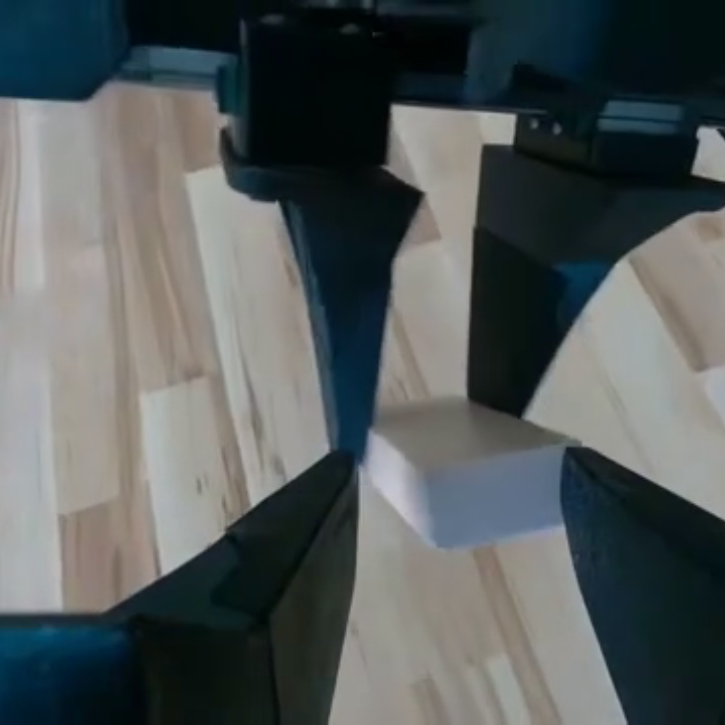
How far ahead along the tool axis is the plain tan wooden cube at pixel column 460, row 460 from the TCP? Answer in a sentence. The plain tan wooden cube at pixel column 460, row 460 lies ahead of the gripper tips, along the gripper axis, by 0.6 cm.
